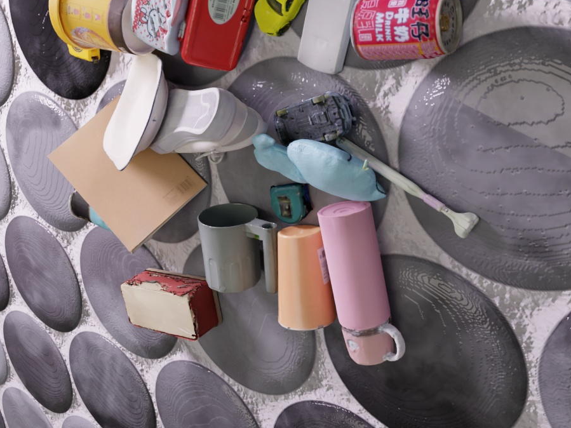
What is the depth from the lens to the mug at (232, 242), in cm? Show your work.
Opposite edges: (237, 203), (237, 292)
True span across the view ~ 12.3 cm
Span in the image = 292 - 203 = 89 px
Focal length ~ 580 px
Distance = focal length * true span / span in the image = 580 * 12.3 / 89 = 80.2 cm
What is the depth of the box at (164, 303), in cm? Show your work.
Opposite edges: (121, 291), (220, 311)
True span across the view ~ 16.6 cm
Span in the image = sqrt((220 - 121)**2 + (311 - 291)**2) = 101 px
Distance = focal length * true span / span in the image = 580 * 16.6 / 101 = 95.3 cm
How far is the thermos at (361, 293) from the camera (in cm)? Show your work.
Opposite edges: (339, 201), (380, 363)
True span across the view ~ 20.3 cm
Span in the image = sqrt((380 - 339)**2 + (363 - 201)**2) = 167 px
Distance = focal length * true span / span in the image = 580 * 20.3 / 167 = 70.5 cm
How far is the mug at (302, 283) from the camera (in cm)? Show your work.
Opposite edges: (304, 224), (307, 330)
True span across the view ~ 13.9 cm
Span in the image = sqrt((307 - 304)**2 + (330 - 224)**2) = 106 px
Distance = focal length * true span / span in the image = 580 * 13.9 / 106 = 76.1 cm
